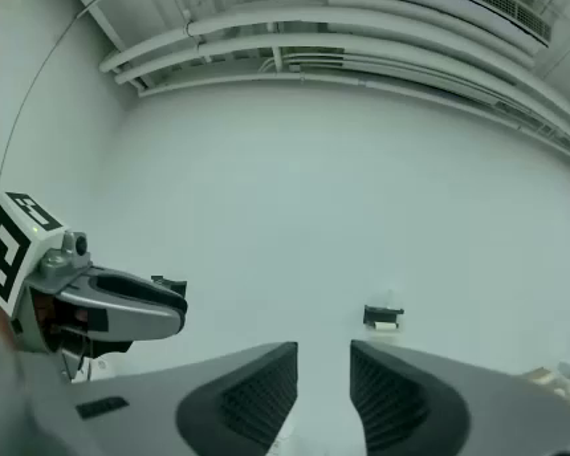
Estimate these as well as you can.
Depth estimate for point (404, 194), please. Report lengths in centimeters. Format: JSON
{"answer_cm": 91.5}
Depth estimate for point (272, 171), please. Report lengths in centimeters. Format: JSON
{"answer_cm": 108.8}
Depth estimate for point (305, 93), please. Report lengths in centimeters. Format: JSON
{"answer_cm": 119.6}
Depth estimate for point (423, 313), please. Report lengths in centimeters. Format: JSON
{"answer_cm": 76.1}
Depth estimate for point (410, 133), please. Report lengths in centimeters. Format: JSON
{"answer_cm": 99.2}
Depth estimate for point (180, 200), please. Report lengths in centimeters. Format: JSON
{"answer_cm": 117.1}
